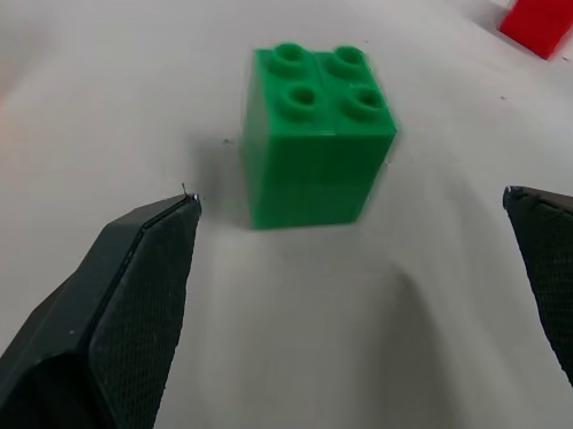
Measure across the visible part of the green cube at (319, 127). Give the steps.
True size ≈ 4.7 cm
Edges: (319, 51), (319, 224)
Size in pixels = 224 − 51 = 173 px
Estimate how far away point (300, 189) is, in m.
0.115
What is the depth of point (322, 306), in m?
0.112
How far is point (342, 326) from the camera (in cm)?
10.9
